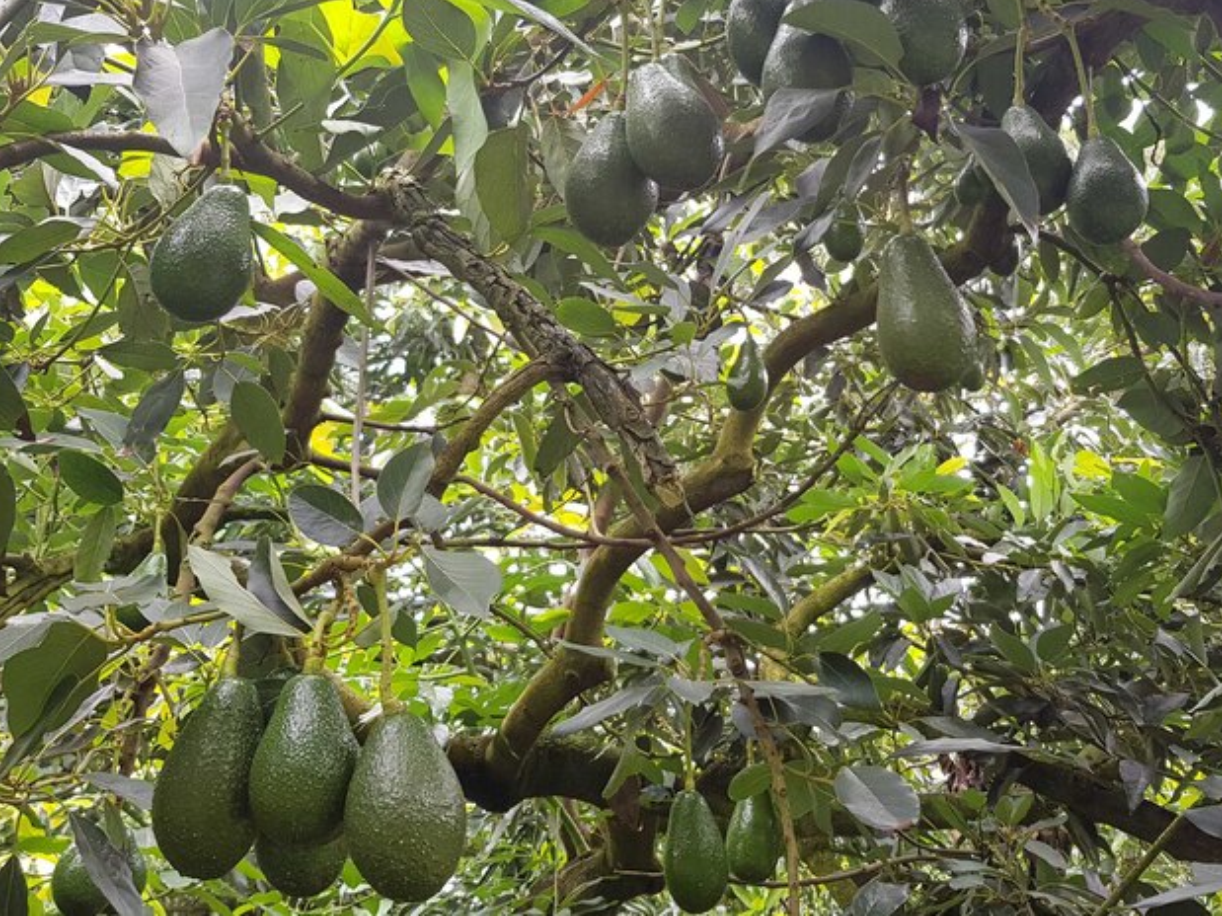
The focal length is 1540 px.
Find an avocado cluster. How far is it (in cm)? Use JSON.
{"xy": [306, 792], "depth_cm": 89.5}
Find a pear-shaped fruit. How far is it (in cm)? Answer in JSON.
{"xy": [922, 318], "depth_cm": 103.8}
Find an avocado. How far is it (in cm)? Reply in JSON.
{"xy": [210, 782], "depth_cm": 91.2}
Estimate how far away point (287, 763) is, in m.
0.89
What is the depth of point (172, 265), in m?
0.99
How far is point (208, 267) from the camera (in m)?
0.99
